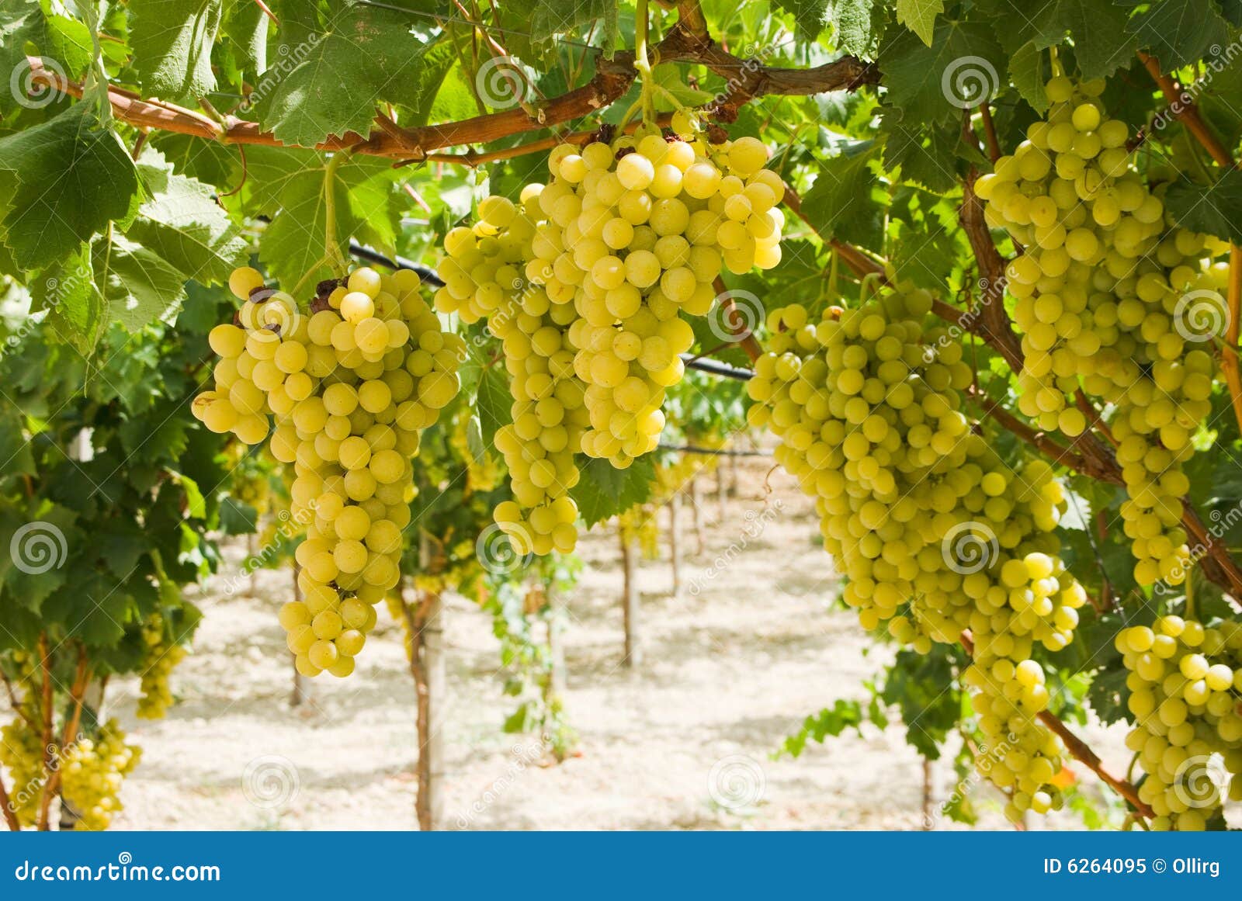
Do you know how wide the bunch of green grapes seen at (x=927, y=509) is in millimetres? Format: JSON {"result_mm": 131}
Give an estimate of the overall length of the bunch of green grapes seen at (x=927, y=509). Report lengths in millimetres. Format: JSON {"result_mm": 320}
